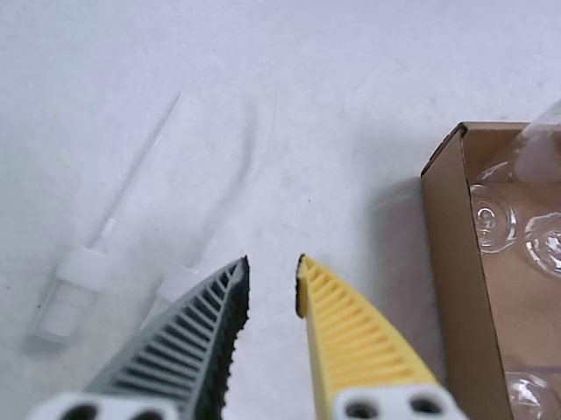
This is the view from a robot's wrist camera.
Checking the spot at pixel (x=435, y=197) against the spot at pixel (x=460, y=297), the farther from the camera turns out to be the spot at pixel (x=435, y=197).
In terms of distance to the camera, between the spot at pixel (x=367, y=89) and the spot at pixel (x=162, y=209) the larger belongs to the spot at pixel (x=367, y=89).
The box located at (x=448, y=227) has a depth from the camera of 19.1cm.
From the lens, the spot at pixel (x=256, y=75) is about 25.7cm away.
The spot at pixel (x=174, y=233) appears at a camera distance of 21.0cm.
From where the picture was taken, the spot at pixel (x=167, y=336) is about 9.1cm away.
